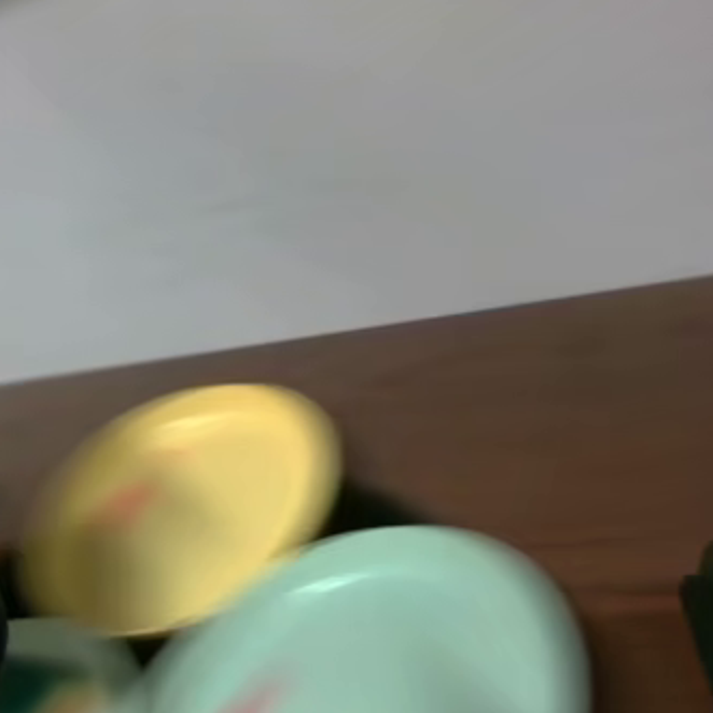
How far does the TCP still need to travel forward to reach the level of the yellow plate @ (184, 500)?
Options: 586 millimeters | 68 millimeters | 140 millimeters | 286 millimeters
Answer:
286 millimeters
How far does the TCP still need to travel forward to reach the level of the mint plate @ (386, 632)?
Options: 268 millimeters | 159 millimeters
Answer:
159 millimeters
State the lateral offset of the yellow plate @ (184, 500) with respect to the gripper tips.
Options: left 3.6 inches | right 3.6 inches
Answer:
left 3.6 inches
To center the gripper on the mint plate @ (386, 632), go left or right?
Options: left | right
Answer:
right
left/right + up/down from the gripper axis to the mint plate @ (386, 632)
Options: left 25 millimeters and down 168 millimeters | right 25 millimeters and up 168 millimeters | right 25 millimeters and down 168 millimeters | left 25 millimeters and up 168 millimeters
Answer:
right 25 millimeters and down 168 millimeters
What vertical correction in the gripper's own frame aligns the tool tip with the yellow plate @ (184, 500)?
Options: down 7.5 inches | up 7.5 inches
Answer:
down 7.5 inches
